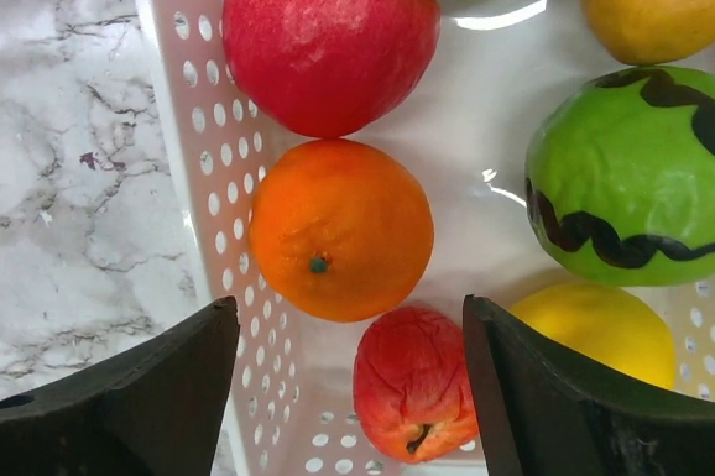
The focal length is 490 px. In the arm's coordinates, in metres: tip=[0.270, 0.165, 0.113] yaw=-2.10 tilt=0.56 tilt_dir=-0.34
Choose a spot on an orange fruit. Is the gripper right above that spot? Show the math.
Orange fruit: pixel (340, 229)
Going straight down, the gripper lands at: (364, 276)
Error right in the picture ~ -0.007 m
Error up in the picture ~ 0.018 m
Picture right, in the arm's axes = (cos(yaw), sin(yaw)) = (cos(-2.10), sin(-2.10)) = (-0.505, -0.863)
Picture up, in the arm's axes = (-sin(yaw), cos(yaw)) = (0.863, -0.505)
Move = error right * picture right + error up * picture up = -0.007 * (-0.505, -0.863) + 0.018 * (0.863, -0.505) = (0.019, -0.003) m
New position = tip + move = (0.270, 0.165) + (0.019, -0.003) = (0.289, 0.162) m
Length of the move = sqrt(0.019**2 + (-0.003)**2) = 0.019 m
Lined up (within 0.02 m)? 0.019 < 0.02, so yes
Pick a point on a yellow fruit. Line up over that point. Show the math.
Yellow fruit: pixel (605, 323)
Going straight down, the gripper lands at: (364, 276)
Error right in the picture ~ 0.094 m
Error up in the picture ~ -0.028 m
Picture right, in the arm's axes = (cos(yaw), sin(yaw)) = (cos(-2.10), sin(-2.10)) = (-0.505, -0.863)
Picture up, in the arm's axes = (-sin(yaw), cos(yaw)) = (0.863, -0.505)
Move = error right * picture right + error up * picture up = 0.094 * (-0.505, -0.863) + (-0.028) * (0.863, -0.505) = (-0.072, -0.067) m
New position = tip + move = (0.270, 0.165) + (-0.072, -0.067) = (0.198, 0.098) m
Length of the move = sqrt((-0.072)**2 + (-0.067)**2) = 0.098 m
Lined up before the move (within 0.02 m)? 0.098 >= 0.02, so no
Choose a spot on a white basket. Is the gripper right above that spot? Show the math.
White basket: pixel (517, 50)
Going straight down, the gripper lands at: (364, 276)
Error right in the picture ~ 0.059 m
Error up in the picture ~ 0.079 m
Picture right, in the arm's axes = (cos(yaw), sin(yaw)) = (cos(-2.10), sin(-2.10)) = (-0.505, -0.863)
Picture up, in the arm's axes = (-sin(yaw), cos(yaw)) = (0.863, -0.505)
Move = error right * picture right + error up * picture up = 0.059 * (-0.505, -0.863) + 0.079 * (0.863, -0.505) = (0.038, -0.091) m
New position = tip + move = (0.270, 0.165) + (0.038, -0.091) = (0.308, 0.074) m
Length of the move = sqrt(0.038**2 + (-0.091)**2) = 0.099 m
Lined up (within 0.02 m)? 0.099 >= 0.02, so no
